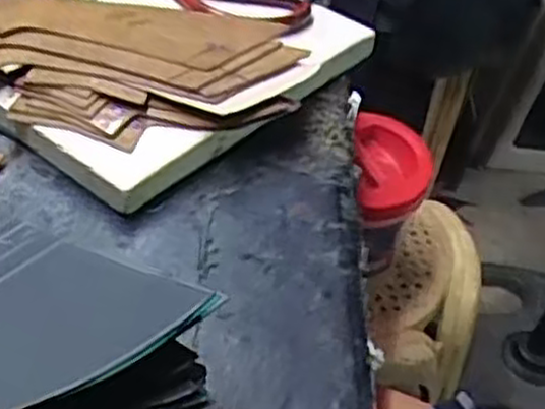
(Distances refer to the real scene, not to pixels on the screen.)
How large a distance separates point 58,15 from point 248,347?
24.1 centimetres

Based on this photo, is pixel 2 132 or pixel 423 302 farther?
pixel 423 302

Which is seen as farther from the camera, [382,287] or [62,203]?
[382,287]

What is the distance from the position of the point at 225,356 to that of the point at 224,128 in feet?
0.448

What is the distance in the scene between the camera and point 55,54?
454mm

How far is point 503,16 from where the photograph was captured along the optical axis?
1353mm

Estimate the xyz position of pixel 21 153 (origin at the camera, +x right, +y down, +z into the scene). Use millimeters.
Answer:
(-142, -29, 444)

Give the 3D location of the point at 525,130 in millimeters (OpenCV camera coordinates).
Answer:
(507, -148, 1669)

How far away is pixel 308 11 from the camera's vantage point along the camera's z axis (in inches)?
20.79

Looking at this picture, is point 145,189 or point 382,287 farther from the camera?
point 382,287

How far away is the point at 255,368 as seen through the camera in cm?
35.7

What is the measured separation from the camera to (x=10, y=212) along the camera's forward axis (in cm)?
40.7

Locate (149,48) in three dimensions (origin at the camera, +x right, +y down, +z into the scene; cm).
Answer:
(-7.1, -9.0, 46.1)

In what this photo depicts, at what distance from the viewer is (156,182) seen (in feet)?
1.392

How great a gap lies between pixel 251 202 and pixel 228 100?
0.189ft

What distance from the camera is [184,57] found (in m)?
0.460

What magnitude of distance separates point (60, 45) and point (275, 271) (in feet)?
0.609

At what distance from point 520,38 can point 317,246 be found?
1.133 meters

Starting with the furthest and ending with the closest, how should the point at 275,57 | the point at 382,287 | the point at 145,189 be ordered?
the point at 382,287, the point at 275,57, the point at 145,189

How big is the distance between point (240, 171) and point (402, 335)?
40.3 cm

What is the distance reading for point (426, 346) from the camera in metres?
0.814

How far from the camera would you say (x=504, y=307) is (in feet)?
4.635

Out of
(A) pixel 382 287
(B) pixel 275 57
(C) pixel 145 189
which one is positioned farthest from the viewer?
(A) pixel 382 287
